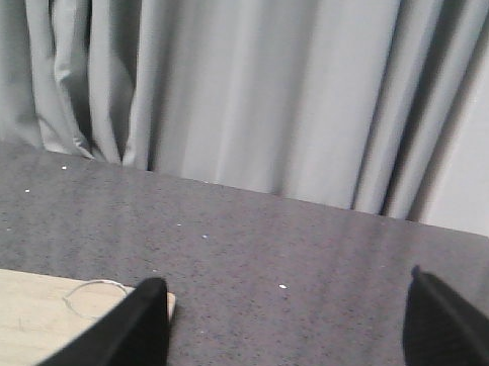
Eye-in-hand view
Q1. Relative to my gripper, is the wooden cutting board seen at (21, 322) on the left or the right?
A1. left

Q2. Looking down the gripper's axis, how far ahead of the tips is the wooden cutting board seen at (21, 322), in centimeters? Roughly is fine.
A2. 28 centimeters

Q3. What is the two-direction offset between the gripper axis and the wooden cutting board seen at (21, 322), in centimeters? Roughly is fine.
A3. left by 24 centimeters, down by 21 centimeters

